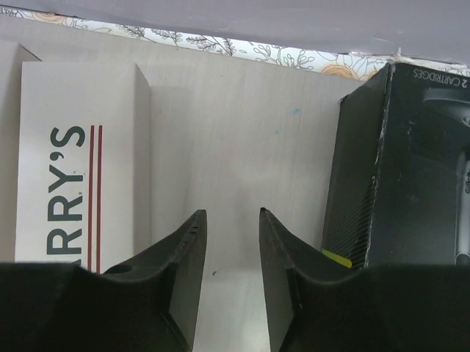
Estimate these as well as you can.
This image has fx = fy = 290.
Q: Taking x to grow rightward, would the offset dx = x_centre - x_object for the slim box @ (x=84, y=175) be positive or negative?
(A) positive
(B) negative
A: (A) positive
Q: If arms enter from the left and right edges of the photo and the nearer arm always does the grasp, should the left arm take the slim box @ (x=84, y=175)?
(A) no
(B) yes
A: (B) yes
